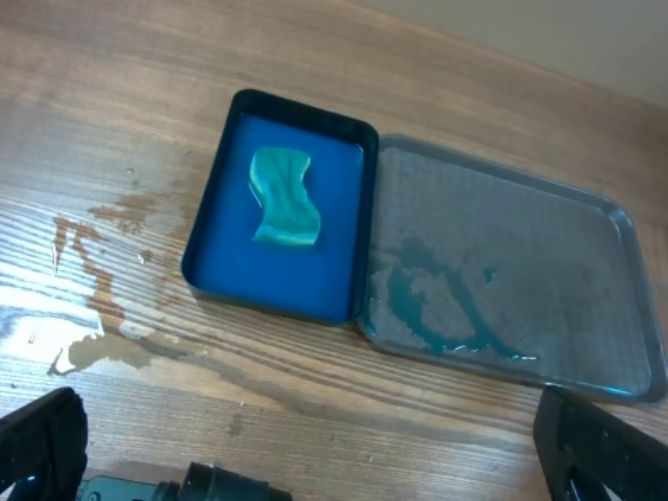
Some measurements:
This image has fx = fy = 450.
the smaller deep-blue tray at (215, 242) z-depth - 48 cm.
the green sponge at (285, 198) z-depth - 50 cm.
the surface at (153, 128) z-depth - 53 cm.
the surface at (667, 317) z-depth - 63 cm.
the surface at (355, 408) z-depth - 45 cm.
